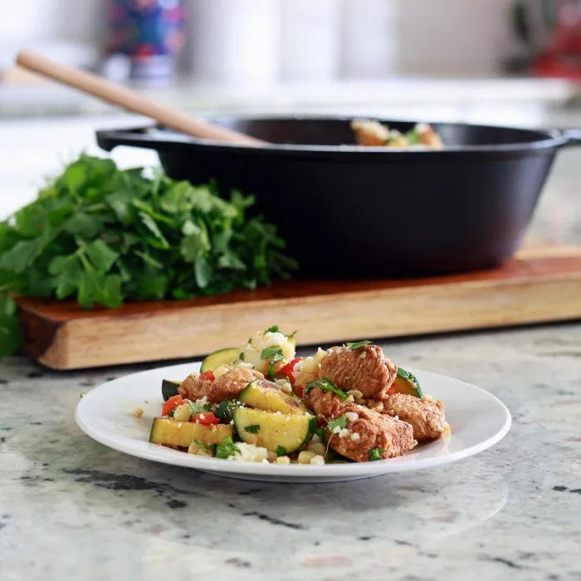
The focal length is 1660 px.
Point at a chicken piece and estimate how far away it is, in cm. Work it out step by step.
Pixel: (370, 435)
Edges: (325, 431), (414, 440)
Size in the image = sqrt((414 - 325)^2 + (440 - 431)^2) = 89 px
Real size: about 4.1 cm
Distance from the camera = focal length * real size / size in the image = 1660 * 4.1 / 89 = 76.5 cm
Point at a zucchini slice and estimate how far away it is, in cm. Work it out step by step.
Pixel: (187, 432)
Edges: (151, 432), (231, 434)
Size in the image = sqrt((231 - 151)^2 + (434 - 432)^2) = 80 px
Real size: about 3.8 cm
Distance from the camera = focal length * real size / size in the image = 1660 * 3.8 / 80 = 78.8 cm
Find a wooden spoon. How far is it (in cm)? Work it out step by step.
Pixel: (130, 100)
Edges: (18, 56), (262, 143)
Size in the image = sqrt((262 - 18)^2 + (143 - 56)^2) = 259 px
Real size: about 19.3 cm
Distance from the camera = focal length * real size / size in the image = 1660 * 19.3 / 259 = 123.7 cm
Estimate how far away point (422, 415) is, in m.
0.805
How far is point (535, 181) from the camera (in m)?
1.198
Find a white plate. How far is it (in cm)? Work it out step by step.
Pixel: (144, 393)
Edges: (78, 422), (503, 436)
Size in the image = sqrt((503 - 78)^2 + (436 - 422)^2) = 425 px
Real size: about 20.9 cm
Distance from the camera = focal length * real size / size in the image = 1660 * 20.9 / 425 = 81.6 cm
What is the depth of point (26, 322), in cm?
103.9
